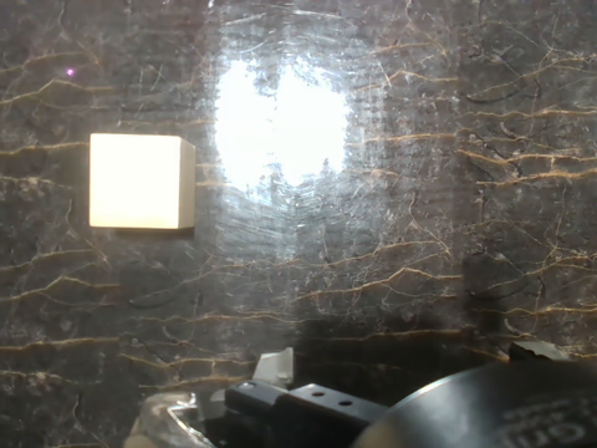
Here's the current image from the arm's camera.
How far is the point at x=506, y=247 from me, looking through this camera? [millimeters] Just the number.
424
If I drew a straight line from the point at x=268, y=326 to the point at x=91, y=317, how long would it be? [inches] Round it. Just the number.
5
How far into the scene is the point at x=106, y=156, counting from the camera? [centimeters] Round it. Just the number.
37
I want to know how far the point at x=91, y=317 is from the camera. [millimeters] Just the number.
428
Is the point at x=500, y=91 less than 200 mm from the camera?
no
